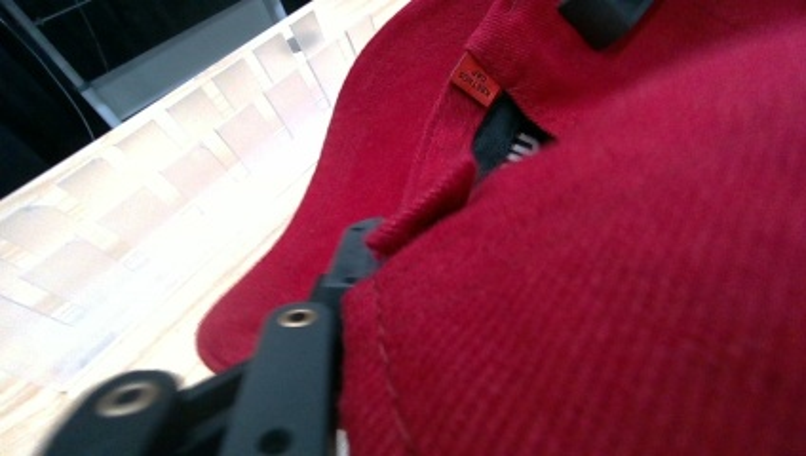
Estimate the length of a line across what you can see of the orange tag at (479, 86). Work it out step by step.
Real size ≈ 1.9 cm
Opposite edges: (458, 65), (493, 100)
Apparent size = √((493 - 458)² + (100 - 65)²) = 49 px
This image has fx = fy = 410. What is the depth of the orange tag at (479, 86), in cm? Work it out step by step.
Distance from the camera = focal length × real size / apparent size = 410 × 1.9 / 49 = 15.9 cm
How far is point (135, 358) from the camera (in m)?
0.230
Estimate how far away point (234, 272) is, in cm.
29.0
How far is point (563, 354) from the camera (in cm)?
6.0
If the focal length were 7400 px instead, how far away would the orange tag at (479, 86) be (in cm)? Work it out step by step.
Distance from the camera = focal length × real size / apparent size = 7400 × 1.9 / 49 = 286.9 cm
